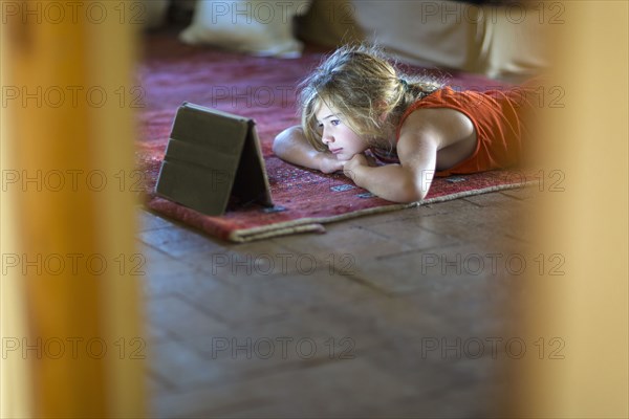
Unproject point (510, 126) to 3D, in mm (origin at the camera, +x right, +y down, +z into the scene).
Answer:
(492, -210, 2598)

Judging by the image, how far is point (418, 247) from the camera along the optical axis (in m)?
2.06

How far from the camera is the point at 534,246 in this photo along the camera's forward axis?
0.94m

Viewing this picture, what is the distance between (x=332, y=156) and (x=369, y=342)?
3.17ft

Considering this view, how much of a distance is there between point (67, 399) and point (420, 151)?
150 centimetres

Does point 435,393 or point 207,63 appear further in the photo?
point 207,63

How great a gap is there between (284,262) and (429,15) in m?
2.31

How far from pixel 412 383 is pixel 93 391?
0.66 m

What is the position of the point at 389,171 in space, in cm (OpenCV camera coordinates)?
(17, -9, 229)

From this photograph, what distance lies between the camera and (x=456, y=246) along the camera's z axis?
2082mm

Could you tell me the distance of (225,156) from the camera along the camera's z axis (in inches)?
85.7

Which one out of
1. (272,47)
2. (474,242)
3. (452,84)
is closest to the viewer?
(474,242)

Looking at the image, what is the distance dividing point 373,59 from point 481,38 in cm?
154

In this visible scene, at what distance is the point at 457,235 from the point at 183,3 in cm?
324

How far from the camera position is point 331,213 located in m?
2.23

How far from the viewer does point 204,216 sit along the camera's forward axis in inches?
85.6

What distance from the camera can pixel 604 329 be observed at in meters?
0.98

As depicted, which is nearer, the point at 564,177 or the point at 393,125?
the point at 564,177

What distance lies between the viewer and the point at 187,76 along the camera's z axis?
3.98 metres

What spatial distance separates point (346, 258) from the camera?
2.00 m

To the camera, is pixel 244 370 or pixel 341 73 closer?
pixel 244 370

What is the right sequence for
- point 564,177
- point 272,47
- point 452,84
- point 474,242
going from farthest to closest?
point 272,47
point 452,84
point 474,242
point 564,177

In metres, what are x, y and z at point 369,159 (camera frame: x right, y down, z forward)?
(0.13, -0.12, 2.49)
